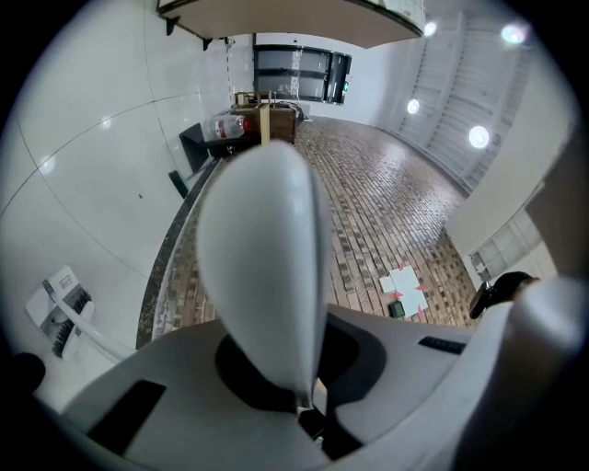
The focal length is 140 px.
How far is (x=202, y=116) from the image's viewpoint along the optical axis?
3.372ft

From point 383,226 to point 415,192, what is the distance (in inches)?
39.23

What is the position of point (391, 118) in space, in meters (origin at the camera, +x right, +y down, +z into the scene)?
(3.818, -4.564, 3.913)

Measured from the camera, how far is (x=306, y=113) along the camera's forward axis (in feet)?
11.54

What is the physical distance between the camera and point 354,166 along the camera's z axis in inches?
61.08

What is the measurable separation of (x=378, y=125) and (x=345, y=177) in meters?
5.46

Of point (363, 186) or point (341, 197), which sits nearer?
point (341, 197)

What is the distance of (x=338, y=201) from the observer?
42.40 inches

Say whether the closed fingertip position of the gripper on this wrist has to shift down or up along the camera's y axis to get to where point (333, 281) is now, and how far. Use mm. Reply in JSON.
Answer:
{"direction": "down", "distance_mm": 204}

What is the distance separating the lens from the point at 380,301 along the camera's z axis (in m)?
0.62

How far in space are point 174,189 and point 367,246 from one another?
1425 mm

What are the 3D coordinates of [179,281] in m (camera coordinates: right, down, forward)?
(-0.624, 0.268, 0.598)

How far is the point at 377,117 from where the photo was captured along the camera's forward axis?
13.030ft

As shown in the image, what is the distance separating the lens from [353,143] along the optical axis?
7.281 feet

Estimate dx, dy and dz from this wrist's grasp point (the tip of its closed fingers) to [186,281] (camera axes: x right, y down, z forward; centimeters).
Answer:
(-59.1, 21.1, 49.5)

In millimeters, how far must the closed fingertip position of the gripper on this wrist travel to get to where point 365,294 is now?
697

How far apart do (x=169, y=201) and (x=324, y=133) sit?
281.6 cm

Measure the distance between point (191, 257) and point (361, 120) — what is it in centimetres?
638.7

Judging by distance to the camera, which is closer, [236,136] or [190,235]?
[190,235]

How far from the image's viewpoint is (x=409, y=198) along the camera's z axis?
124.8cm

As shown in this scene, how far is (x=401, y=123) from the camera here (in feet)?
13.18

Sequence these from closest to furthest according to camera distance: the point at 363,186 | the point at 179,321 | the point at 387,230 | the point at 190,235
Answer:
the point at 179,321 → the point at 190,235 → the point at 387,230 → the point at 363,186

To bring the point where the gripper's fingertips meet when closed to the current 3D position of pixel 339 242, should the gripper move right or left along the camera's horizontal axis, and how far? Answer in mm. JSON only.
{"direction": "right", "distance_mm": 261}

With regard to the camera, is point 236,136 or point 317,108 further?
point 317,108

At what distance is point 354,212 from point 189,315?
1228mm

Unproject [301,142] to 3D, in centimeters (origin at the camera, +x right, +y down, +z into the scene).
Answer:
(8.8, -140.0, 192.4)

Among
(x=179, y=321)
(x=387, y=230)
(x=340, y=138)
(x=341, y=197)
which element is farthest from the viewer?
(x=340, y=138)
